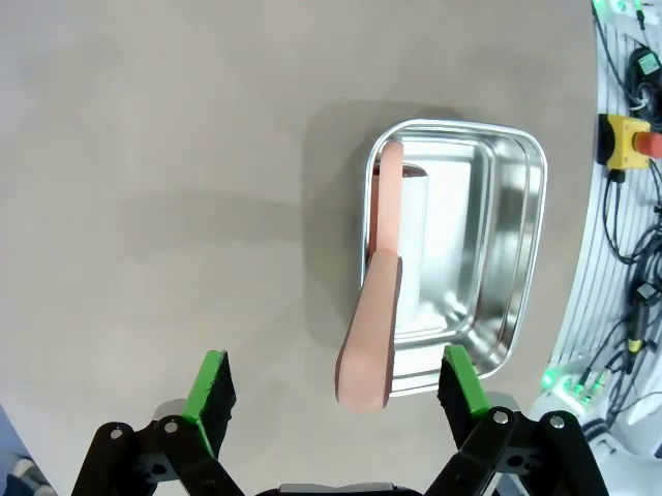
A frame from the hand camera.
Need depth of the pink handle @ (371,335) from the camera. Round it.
I'd say 15 centimeters.
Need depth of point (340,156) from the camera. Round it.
I'd say 24 centimeters.
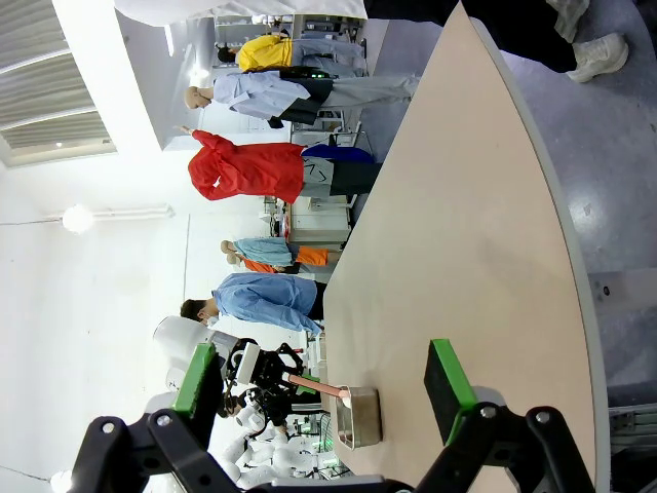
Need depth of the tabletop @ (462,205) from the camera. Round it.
I'd say 36 centimeters.
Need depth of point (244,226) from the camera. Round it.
I'd say 502 centimeters.
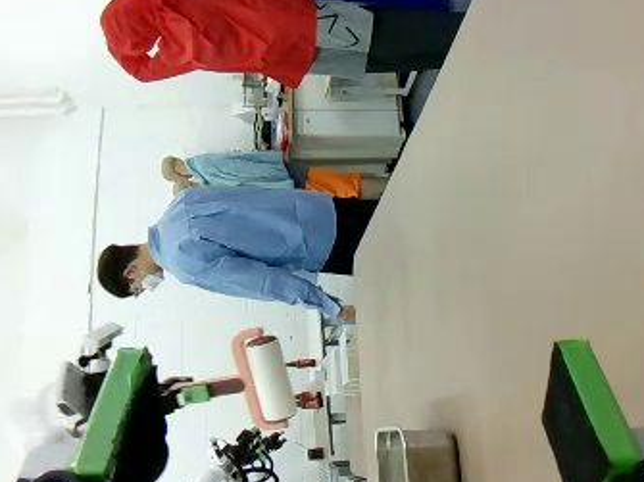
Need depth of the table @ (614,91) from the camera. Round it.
I'd say 35 centimeters.
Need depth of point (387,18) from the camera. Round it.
I'd say 243 centimeters.
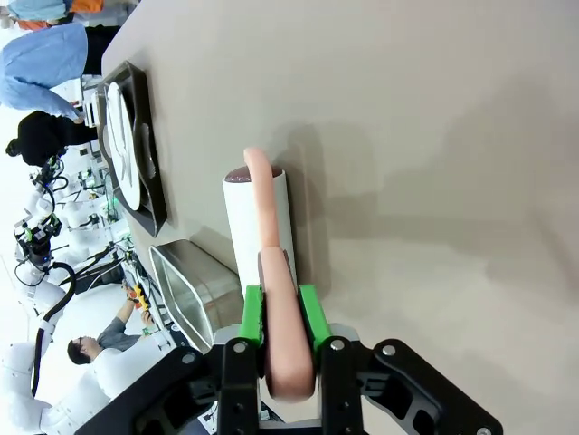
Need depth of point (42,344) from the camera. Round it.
I'd say 72 centimeters.
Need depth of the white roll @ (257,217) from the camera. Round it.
I'd say 18 centimeters.
